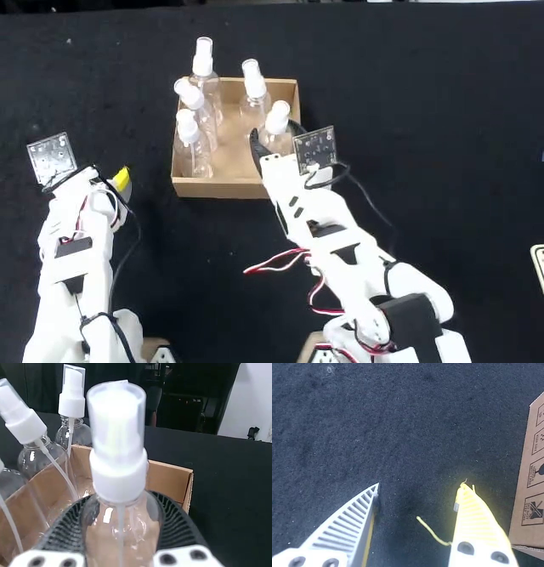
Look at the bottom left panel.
real distance pixel (66, 533) to the box at (170, 478) - 181 mm
estimated 3D distance, pixel (239, 528) to pixel (227, 416) - 1663 mm
measured distance pixel (198, 503) to pixel (187, 398) - 1513 mm
